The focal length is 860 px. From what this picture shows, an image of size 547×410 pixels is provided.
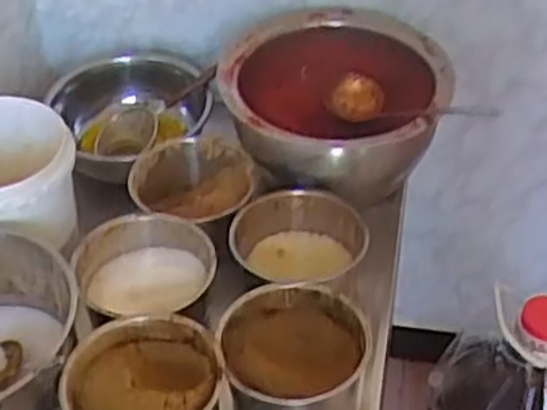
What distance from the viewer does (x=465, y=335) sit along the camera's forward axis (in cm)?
127.2

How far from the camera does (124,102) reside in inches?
44.10

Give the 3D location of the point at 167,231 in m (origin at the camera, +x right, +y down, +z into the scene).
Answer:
(-0.118, 0.030, 0.959)

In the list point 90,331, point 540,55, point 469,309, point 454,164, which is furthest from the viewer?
point 469,309

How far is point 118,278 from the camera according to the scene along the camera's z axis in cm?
93.7

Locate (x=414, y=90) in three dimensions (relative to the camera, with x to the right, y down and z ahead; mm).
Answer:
(170, -137, 1028)

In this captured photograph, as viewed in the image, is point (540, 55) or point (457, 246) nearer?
point (540, 55)

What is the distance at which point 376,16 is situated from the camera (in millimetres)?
1038

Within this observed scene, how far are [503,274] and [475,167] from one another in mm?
200

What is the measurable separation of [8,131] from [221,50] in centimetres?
35.6

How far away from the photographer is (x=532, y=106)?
1.12 meters

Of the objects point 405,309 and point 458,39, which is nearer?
point 458,39

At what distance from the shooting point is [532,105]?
112.2 centimetres

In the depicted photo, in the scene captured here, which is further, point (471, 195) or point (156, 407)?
point (471, 195)

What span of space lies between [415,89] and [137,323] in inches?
17.22

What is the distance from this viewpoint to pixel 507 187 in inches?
47.98

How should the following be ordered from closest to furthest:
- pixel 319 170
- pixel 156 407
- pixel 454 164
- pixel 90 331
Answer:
1. pixel 156 407
2. pixel 90 331
3. pixel 319 170
4. pixel 454 164

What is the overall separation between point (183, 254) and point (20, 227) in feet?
0.57

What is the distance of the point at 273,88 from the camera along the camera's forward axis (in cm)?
101.5

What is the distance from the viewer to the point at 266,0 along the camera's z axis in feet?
3.65

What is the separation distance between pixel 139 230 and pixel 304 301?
8.20 inches

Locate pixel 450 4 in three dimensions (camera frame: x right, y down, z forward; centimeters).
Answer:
(22.1, -24.9, 106.5)

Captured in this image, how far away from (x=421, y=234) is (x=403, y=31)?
400mm
